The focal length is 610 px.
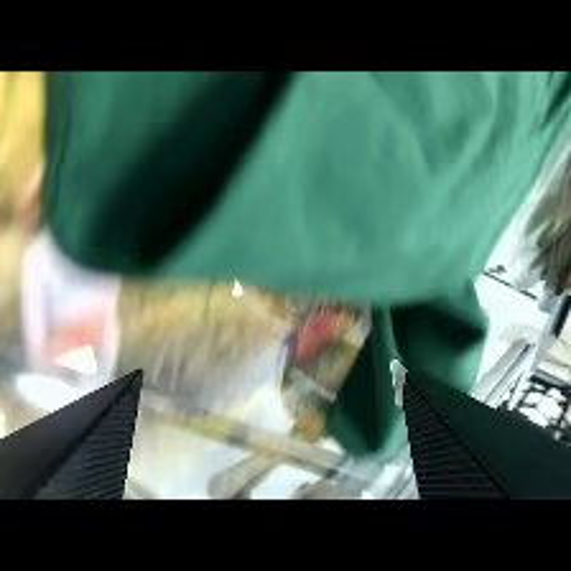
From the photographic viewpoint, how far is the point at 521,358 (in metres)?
0.808

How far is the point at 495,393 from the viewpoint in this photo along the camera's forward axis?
739 mm

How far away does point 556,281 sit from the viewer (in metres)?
0.810

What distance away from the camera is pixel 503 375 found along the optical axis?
0.766m
